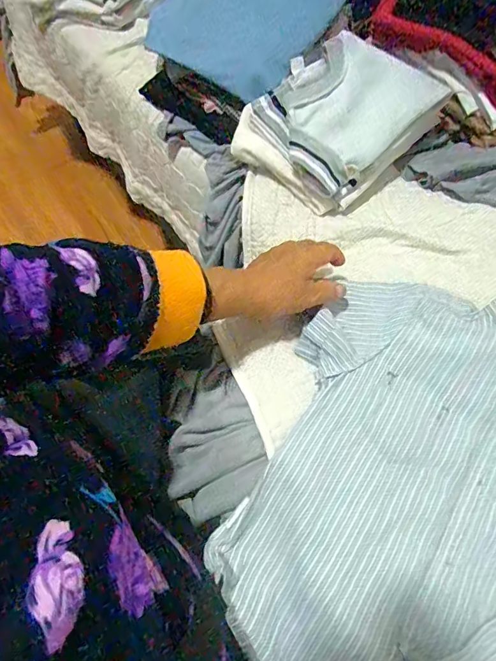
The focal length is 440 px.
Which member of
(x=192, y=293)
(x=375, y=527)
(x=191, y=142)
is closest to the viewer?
(x=192, y=293)

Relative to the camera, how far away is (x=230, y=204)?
57.7 cm

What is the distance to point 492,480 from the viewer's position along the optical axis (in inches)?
16.13

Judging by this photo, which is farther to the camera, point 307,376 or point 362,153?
point 362,153

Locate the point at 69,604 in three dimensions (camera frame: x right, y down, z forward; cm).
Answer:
(-7.6, 11.7, 18.7)

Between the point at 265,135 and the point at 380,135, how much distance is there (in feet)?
0.460

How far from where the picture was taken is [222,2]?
1.859 ft

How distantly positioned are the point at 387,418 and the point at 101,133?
0.730 metres

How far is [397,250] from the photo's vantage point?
21.15 inches

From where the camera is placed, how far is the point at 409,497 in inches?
15.62

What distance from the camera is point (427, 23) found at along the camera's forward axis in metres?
0.576

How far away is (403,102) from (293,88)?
13.7 cm

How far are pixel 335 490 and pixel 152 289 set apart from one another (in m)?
0.242

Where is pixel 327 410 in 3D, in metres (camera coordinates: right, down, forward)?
(0.075, 0.076, 0.417)

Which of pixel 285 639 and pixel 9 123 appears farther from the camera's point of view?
pixel 9 123

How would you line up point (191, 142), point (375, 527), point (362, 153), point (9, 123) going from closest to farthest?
1. point (375, 527)
2. point (362, 153)
3. point (191, 142)
4. point (9, 123)

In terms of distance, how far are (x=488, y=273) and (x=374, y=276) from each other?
132 millimetres

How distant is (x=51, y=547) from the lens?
202 mm

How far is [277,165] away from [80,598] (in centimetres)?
50.0

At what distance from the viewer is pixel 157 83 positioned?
66.0 centimetres

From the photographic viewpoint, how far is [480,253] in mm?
529

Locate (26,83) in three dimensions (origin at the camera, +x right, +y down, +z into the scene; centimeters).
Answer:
(-48.4, -54.1, 95.9)

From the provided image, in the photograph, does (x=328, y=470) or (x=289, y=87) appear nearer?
(x=328, y=470)
